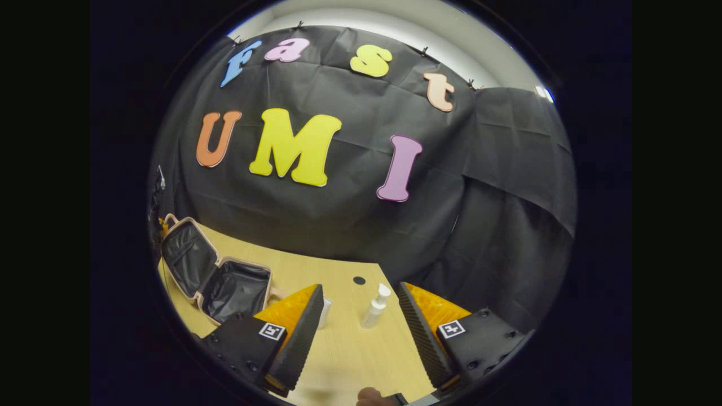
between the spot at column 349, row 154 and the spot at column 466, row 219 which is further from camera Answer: The spot at column 466, row 219.
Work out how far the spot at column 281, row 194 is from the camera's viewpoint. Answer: 724 mm.
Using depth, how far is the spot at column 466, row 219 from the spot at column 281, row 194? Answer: 962 mm.
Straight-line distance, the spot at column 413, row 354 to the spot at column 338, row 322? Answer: 275 mm.
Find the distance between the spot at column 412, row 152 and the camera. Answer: 763 mm.
